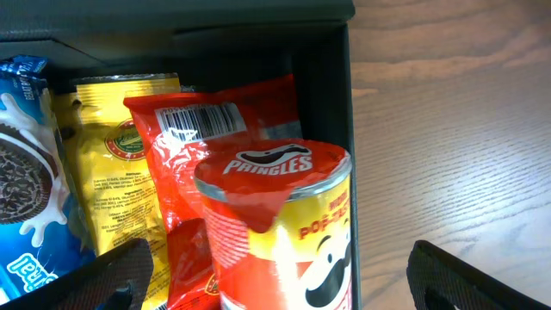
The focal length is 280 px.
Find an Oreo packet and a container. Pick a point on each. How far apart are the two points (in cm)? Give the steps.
Oreo packet: at (46, 245), depth ≈ 12.2 cm
Container: at (274, 184), depth ≈ 10.3 cm
Offset across the image ≈ 10.5 cm
Depth offset = 12.2 − 10.3 = 1.9 cm
Straight-line distance = √(offset across the image² + depth offset²) = √(10.5² + 1.9²) = 10.7 cm
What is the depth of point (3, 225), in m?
0.11
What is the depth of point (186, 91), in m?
0.15
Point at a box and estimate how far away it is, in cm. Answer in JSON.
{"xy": [232, 43], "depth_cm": 14.2}
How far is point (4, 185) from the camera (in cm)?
11.5
